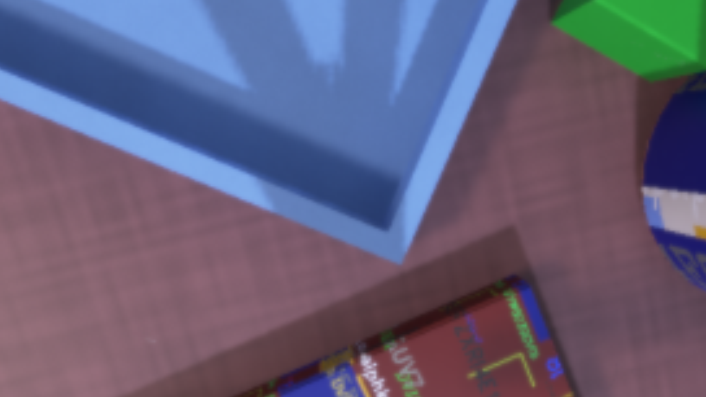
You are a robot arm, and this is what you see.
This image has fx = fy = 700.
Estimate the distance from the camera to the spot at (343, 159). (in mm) The depth is 172 mm.
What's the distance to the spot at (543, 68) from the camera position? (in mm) It's about 175 mm away.
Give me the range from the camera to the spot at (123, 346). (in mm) The spot at (123, 346) sits about 176 mm away.
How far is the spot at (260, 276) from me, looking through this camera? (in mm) Around 176 mm.
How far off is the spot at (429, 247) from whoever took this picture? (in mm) 177 mm, roughly.
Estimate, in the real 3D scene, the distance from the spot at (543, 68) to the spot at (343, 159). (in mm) Estimated: 54 mm.
